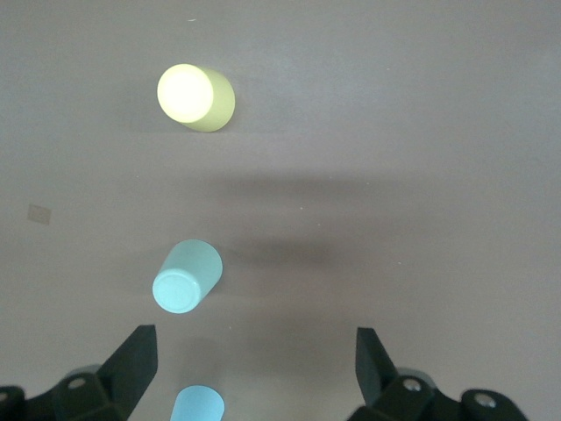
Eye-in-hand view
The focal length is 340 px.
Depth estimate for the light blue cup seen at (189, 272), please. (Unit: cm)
Approximately 38.7cm
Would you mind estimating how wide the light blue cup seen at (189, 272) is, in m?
Approximately 0.066m
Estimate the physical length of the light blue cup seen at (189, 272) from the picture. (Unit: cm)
Approximately 9.9cm
